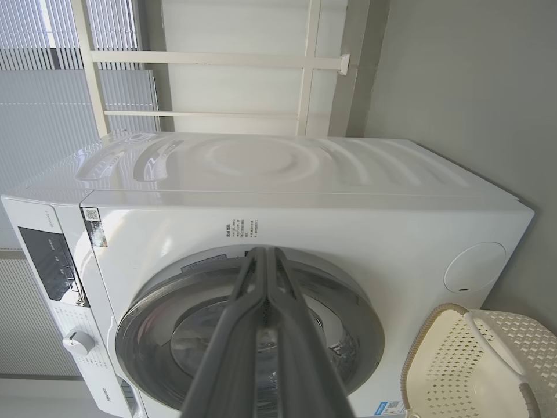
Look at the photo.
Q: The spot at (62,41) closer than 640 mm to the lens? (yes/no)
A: no
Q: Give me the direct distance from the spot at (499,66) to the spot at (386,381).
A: approx. 618 mm
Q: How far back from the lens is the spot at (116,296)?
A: approx. 436 mm
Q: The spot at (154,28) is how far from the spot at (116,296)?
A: approx. 941 mm
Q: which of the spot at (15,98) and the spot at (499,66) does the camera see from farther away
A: the spot at (15,98)
